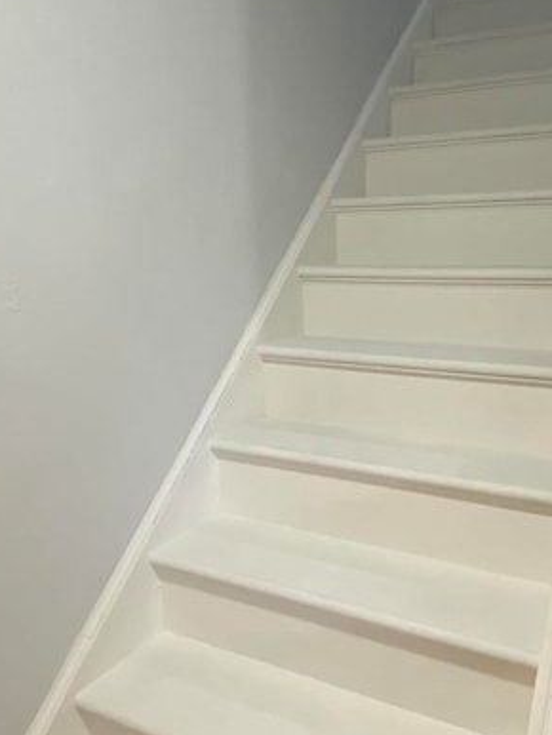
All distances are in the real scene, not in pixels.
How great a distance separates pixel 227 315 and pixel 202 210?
0.27 metres

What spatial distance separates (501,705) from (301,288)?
125cm

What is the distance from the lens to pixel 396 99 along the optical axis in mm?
2472

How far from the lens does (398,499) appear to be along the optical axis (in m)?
1.55

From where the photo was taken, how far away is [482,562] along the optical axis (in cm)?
146

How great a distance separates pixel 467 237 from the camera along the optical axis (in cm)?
200

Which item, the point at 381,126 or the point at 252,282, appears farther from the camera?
the point at 381,126

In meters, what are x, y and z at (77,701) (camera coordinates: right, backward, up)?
(-0.39, -1.43, -0.66)

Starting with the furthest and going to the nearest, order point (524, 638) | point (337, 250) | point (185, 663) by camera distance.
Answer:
1. point (337, 250)
2. point (185, 663)
3. point (524, 638)

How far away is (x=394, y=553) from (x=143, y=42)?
1.23 metres

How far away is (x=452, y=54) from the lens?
2.55 metres

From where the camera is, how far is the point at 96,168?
4.83 ft

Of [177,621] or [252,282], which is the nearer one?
[177,621]

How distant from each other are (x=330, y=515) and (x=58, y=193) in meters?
0.89

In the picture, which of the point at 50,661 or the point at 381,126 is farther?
the point at 381,126

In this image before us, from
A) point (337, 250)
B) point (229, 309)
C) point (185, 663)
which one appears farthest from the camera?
point (337, 250)

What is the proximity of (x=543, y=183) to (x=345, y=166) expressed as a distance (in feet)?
1.99

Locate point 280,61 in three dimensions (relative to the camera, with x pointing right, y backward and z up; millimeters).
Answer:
(24, -2002, 835)

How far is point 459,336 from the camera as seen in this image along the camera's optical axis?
1.87 metres

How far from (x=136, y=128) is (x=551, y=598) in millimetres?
1255

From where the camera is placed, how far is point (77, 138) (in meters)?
1.43

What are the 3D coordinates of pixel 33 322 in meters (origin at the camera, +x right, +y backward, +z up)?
(-0.44, -1.36, 0.08)

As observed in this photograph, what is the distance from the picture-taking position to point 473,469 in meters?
1.49
